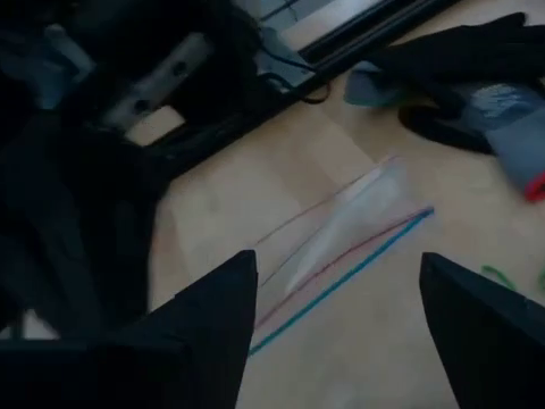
For horizontal centring in the image, the glove near (503, 50) has to move to the left.
The correct sideways move for the gripper to line up with the blue zip strip near (427, 211) is to the right.
The vertical direction in the image that takes the gripper toward the glove near (503, 50) is up.
The way the glove near (503, 50) must go, vertically in the frame, to land at the blue zip strip near (427, 211) is down.
